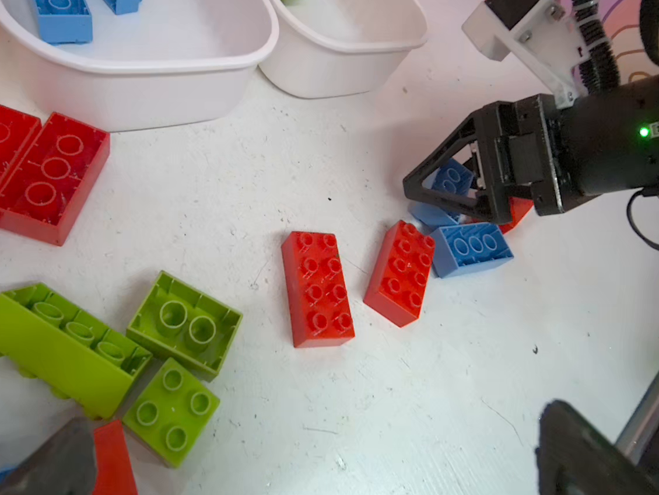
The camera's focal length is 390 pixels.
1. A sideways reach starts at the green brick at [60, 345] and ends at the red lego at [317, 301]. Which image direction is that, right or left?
right
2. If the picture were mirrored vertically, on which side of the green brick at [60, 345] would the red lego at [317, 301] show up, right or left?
right
